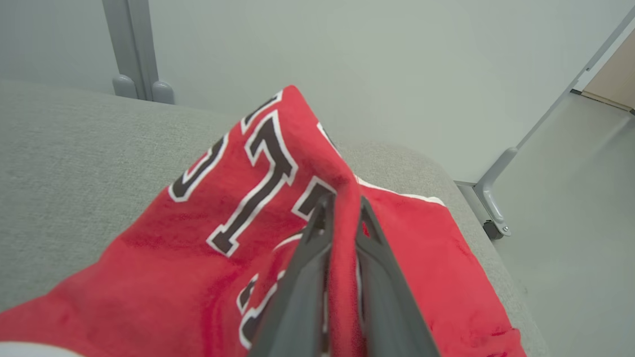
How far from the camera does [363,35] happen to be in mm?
569

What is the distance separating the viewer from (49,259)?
18.5 cm

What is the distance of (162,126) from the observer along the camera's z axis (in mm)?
316

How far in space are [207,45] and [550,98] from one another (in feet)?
2.893

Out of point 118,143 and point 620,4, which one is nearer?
point 118,143

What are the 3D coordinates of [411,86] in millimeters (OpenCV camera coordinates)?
(226, -221, 659)

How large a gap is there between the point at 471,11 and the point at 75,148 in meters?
0.695

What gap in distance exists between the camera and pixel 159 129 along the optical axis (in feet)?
1.023

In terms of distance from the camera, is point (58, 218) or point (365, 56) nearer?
point (58, 218)

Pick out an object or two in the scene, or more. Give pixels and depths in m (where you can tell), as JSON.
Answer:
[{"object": "garment", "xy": [210, 259]}, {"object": "metal frame post", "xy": [134, 40], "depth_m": 0.545}]

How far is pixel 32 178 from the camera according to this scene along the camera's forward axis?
0.729 ft

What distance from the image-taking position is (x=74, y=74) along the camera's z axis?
0.570 metres

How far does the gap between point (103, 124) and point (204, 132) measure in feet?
0.319

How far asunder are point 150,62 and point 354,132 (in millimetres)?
475

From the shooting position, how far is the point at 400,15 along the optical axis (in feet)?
1.805

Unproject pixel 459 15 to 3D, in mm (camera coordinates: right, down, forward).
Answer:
(296, -342, 559)

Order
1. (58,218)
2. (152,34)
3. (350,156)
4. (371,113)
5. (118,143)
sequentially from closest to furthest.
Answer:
1. (58,218)
2. (118,143)
3. (350,156)
4. (152,34)
5. (371,113)

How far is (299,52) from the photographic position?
58.3 cm
